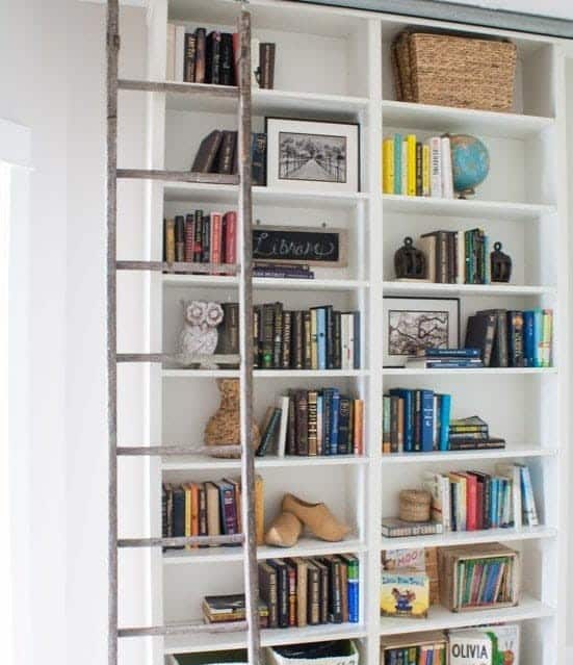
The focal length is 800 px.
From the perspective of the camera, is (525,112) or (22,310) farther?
(525,112)

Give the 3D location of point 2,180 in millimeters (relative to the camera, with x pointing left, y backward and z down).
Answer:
(936, -2633, -501)

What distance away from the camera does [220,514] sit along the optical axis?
272 centimetres

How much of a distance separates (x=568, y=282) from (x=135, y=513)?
1837 millimetres

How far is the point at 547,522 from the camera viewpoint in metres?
3.09

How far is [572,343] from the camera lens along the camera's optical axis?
3314 mm

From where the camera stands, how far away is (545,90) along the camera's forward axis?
10.3 feet

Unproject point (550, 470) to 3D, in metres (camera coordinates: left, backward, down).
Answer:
(-1.02, -3.08, 0.53)

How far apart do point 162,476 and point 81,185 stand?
3.45ft

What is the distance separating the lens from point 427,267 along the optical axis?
302cm

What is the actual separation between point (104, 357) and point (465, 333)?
1.41 m

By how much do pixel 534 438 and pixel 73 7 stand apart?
93.4 inches

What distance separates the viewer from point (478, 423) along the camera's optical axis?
121 inches

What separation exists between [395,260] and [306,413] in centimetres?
69

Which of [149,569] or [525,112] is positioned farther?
[525,112]

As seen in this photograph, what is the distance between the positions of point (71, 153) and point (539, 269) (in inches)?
72.2

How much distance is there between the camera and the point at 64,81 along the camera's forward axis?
274 cm

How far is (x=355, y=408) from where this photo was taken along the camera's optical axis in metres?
2.86

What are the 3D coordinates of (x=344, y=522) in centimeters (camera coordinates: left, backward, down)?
(-22, -299, 71)

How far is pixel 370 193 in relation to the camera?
2828mm
